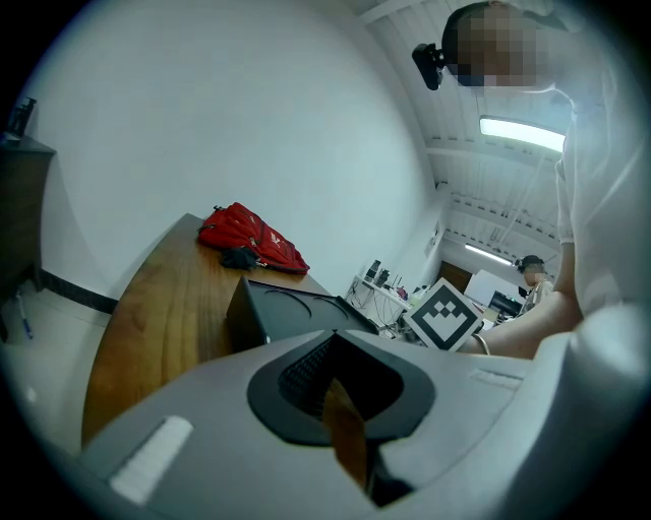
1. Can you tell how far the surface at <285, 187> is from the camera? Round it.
That's 33 in.
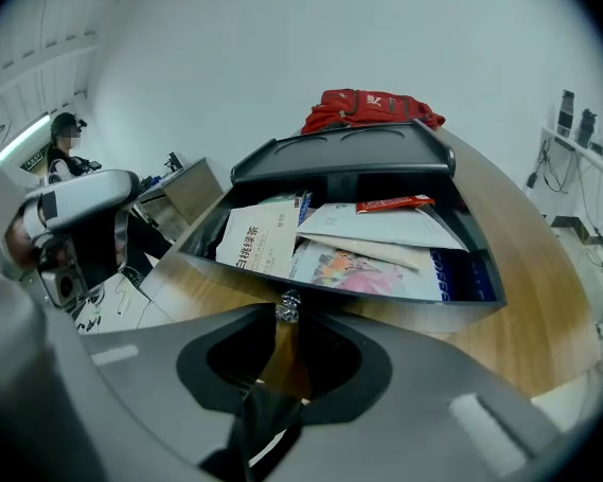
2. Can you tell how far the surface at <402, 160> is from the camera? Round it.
That's 5 in.
